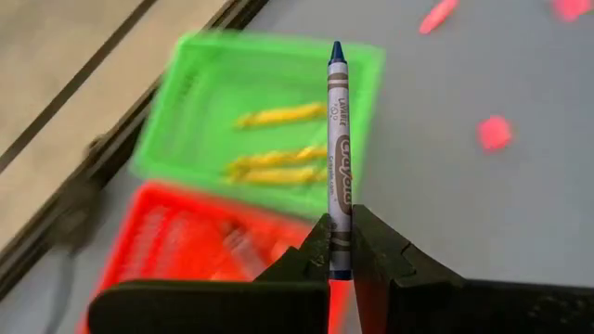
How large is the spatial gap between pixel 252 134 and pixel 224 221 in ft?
0.256

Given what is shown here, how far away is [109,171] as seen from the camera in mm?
271

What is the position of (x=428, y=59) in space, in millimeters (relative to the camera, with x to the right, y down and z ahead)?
(110, -94, 255)

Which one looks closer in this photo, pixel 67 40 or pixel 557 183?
pixel 557 183

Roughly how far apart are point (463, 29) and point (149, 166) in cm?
27.9

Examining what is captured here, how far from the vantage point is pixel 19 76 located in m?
1.489

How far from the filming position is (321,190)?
0.788ft

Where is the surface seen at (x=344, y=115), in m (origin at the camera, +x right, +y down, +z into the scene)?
(0.016, -0.019, 0.107)

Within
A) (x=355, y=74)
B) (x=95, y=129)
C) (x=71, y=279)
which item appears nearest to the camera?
(x=355, y=74)

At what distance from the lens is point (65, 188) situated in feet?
0.804

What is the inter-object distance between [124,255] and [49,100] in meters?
1.653

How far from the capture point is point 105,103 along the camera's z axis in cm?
127.0

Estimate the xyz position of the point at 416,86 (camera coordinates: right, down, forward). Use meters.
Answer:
(0.098, -0.070, 0.251)

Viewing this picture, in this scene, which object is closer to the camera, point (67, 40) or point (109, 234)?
point (109, 234)

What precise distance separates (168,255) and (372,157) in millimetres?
182

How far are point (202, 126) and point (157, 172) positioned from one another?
0.228ft

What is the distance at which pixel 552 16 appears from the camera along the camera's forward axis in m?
0.245

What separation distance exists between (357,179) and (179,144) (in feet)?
0.478

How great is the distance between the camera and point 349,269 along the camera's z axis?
0.282 feet

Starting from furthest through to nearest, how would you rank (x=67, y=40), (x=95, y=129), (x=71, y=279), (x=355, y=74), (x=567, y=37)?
(x=67, y=40)
(x=95, y=129)
(x=71, y=279)
(x=567, y=37)
(x=355, y=74)

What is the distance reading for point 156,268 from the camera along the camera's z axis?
0.763ft

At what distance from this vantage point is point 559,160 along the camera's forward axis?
8.56 inches
